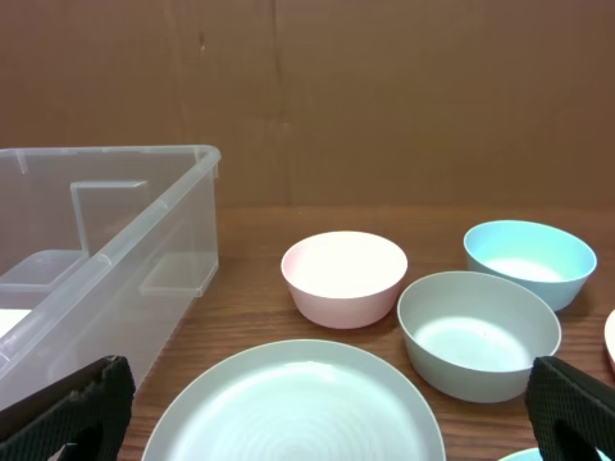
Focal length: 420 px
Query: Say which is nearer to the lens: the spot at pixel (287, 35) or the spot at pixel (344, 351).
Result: the spot at pixel (344, 351)
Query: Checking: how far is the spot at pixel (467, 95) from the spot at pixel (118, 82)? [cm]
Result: 47.7 cm
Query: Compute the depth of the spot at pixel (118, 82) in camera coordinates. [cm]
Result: 58.9 cm
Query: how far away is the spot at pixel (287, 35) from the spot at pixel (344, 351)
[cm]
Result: 40.4 cm
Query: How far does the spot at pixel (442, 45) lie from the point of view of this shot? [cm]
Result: 51.1 cm
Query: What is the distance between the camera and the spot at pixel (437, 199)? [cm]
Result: 60.7 cm
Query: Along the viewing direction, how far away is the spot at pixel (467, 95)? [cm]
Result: 53.4 cm
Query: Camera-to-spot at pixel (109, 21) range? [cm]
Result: 55.1 cm
